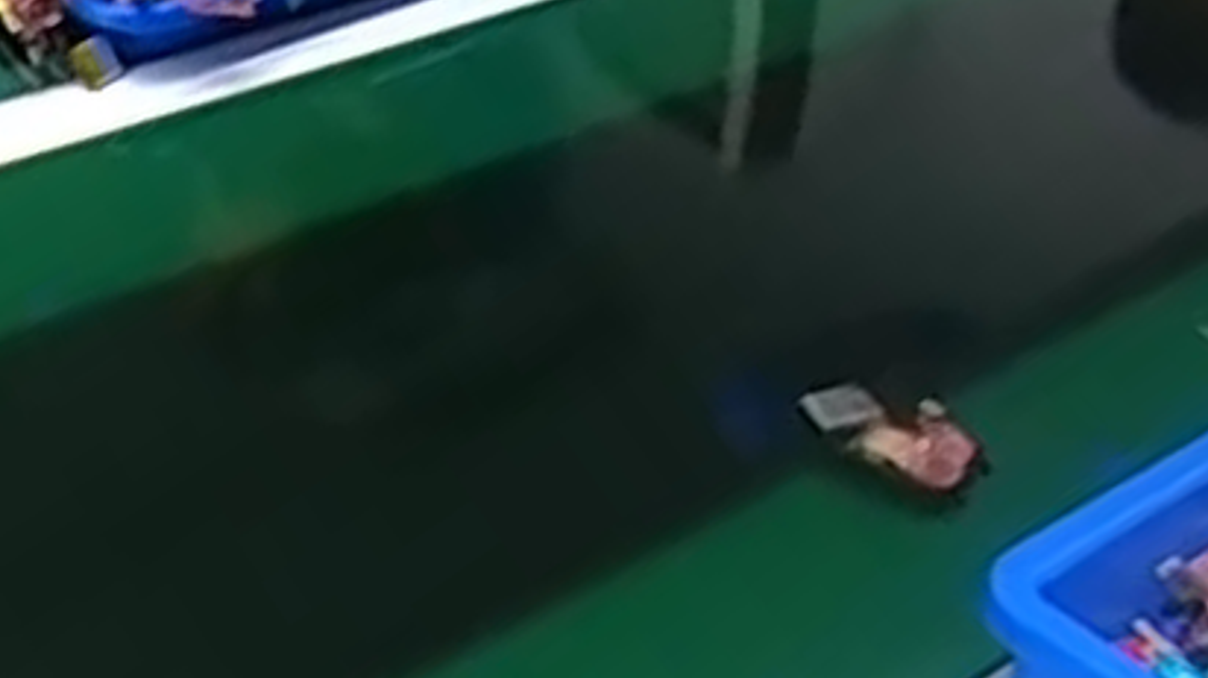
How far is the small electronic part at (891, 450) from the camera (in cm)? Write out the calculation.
Edges: (804, 394), (965, 493)
True size ≈ 6.3 cm
Size in pixels = √((965 - 804)² + (493 - 394)²) = 189 px
Focal length ≈ 2040 px
Distance = focal length · true size / size in pixels = 2040 · 6.3 / 189 = 68.0 cm
